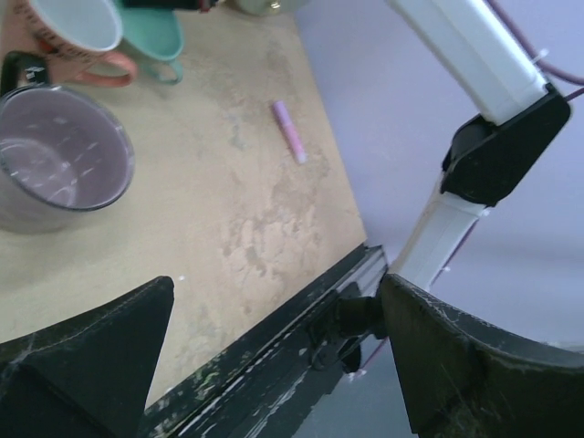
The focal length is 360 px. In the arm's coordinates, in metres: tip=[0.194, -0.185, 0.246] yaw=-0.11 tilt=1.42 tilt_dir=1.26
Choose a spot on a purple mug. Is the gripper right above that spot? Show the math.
Purple mug: at (59, 155)
Spot straight below the gripper: (38, 339)
Error right in the picture ~ -0.035 m, after correcting for the viewing angle (in raw pixels, the point is right of the landing spot)
Error up in the picture ~ 0.146 m
Picture right, in the arm's axes = (cos(yaw), sin(yaw)) = (cos(-0.11), sin(-0.11)) = (0.994, -0.110)
Picture up, in the arm's axes = (-sin(yaw), cos(yaw)) = (0.110, 0.994)
Move = error right * picture right + error up * picture up = -0.035 * (0.994, -0.110) + 0.146 * (0.110, 0.994) = (-0.019, 0.149) m
Goal = tip + move = (0.194, -0.185) + (-0.019, 0.149) = (0.175, -0.036) m
Distance to move = sqrt((-0.019)**2 + 0.149**2) = 0.150 m
Lined up (within 0.02 m)? 0.150 >= 0.02, so no
